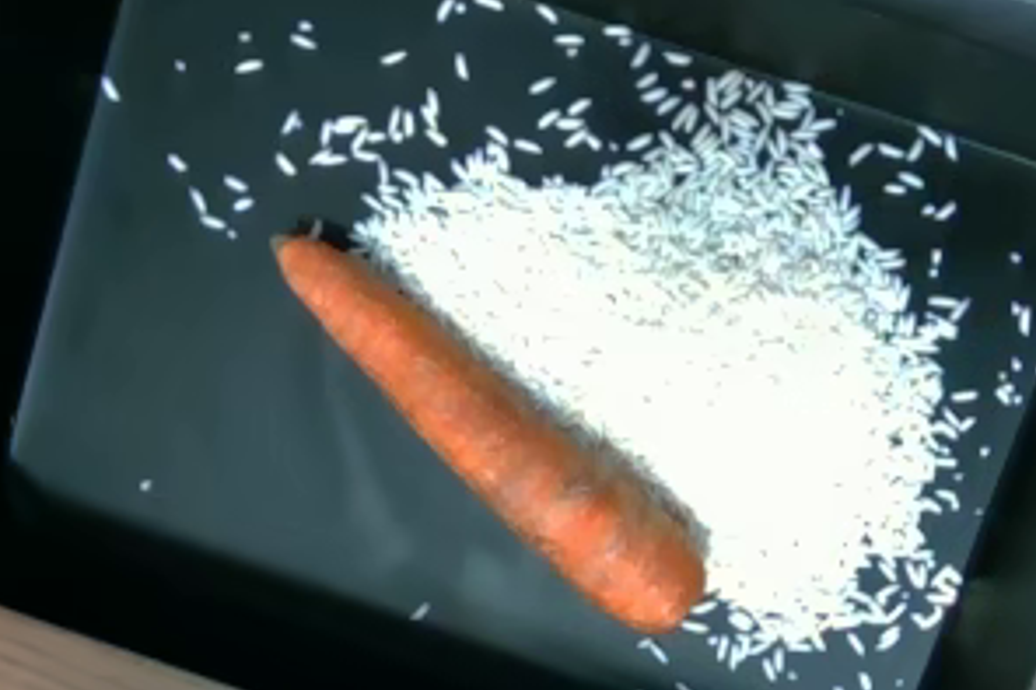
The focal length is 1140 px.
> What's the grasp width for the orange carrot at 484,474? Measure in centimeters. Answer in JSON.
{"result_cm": 3}
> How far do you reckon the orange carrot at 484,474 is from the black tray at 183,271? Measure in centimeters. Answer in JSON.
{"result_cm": 10}
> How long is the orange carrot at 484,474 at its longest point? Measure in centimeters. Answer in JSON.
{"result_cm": 13}
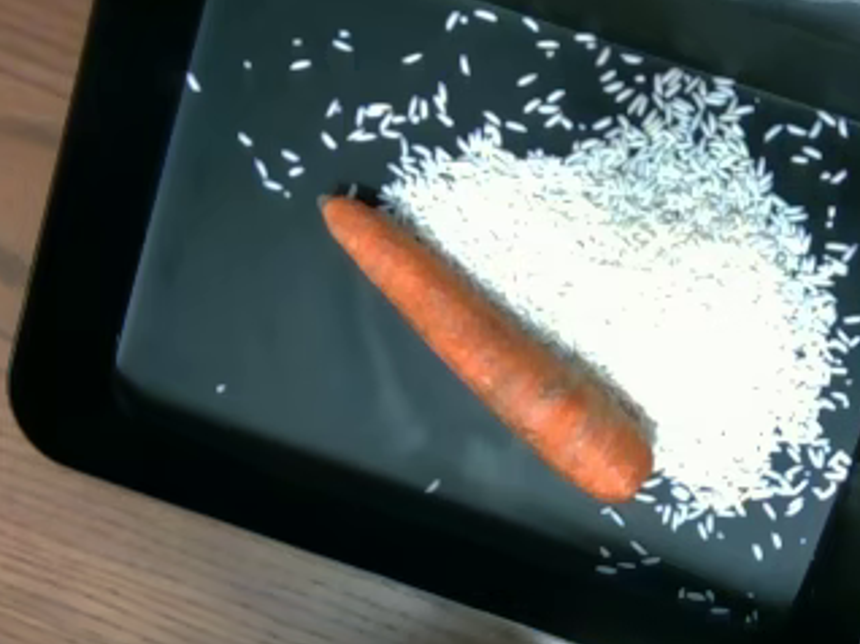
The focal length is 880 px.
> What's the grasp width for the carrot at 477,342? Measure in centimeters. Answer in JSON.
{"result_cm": 3}
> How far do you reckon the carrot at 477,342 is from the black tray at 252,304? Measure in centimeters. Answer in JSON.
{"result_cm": 8}
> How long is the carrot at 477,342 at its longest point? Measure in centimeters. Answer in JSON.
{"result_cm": 13}
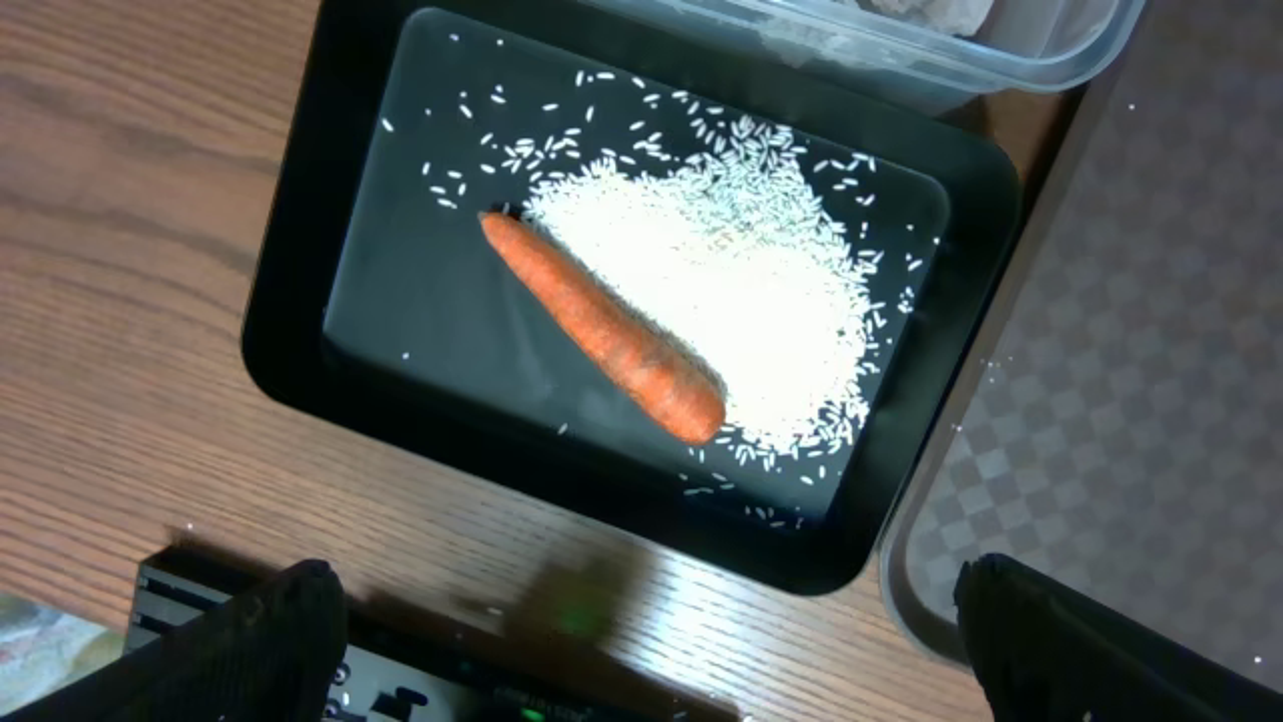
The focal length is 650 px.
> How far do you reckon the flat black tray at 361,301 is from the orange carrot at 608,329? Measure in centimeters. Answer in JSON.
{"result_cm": 12}
